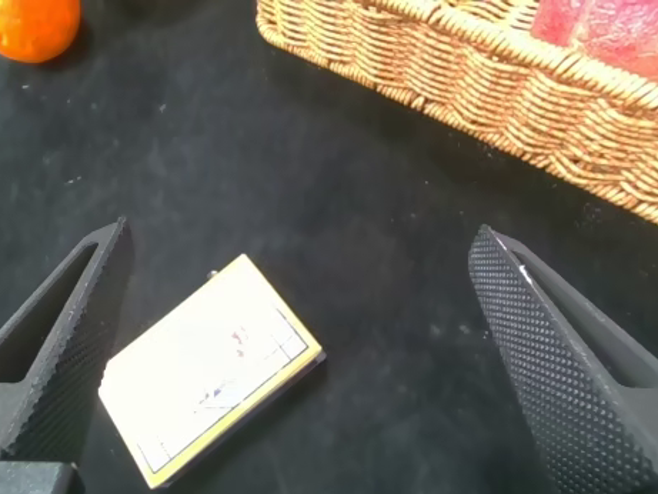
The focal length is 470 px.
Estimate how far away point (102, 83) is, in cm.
31.9
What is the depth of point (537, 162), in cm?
22.6
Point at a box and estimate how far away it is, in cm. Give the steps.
Location: (213, 363)
Opposite edges: (120, 435), (284, 303)
Span in pixels = sqrt((284 - 120)^2 + (435 - 303)^2) = 211 px
Real span ≈ 9.7 cm
Depth = focal length * real span / span in pixels = 470 * 9.7 / 211 = 21.6 cm
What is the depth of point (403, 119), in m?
0.26
